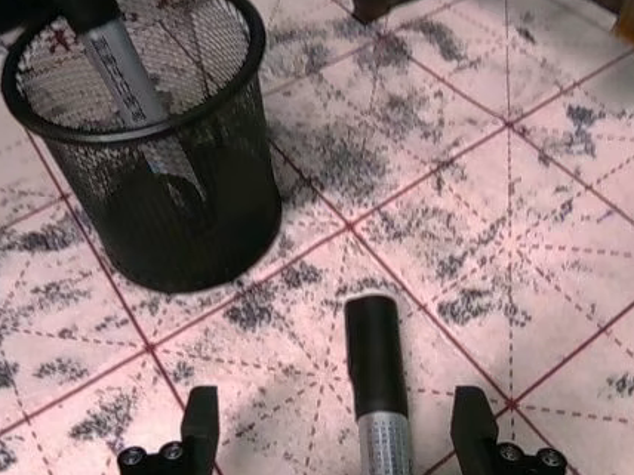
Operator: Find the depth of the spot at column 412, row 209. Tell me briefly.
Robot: About 26.4 cm from the camera.
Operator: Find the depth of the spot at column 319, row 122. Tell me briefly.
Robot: About 29.9 cm from the camera.
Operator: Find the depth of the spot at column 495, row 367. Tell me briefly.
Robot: About 22.1 cm from the camera.
